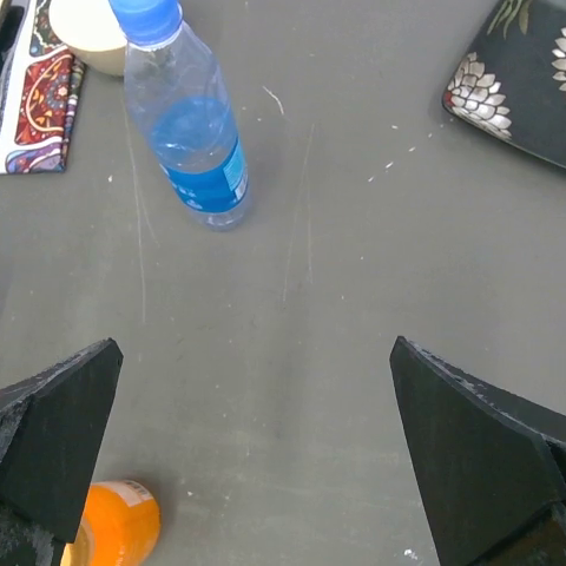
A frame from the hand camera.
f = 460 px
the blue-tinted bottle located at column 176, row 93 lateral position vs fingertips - left by 47 mm
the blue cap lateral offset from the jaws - left by 52 mm
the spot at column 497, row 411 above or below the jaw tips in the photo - below
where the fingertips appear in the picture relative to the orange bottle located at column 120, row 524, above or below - above
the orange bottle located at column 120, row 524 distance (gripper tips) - 202 mm
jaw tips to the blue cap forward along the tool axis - 161 mm
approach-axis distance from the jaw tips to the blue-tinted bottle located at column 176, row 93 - 171 mm
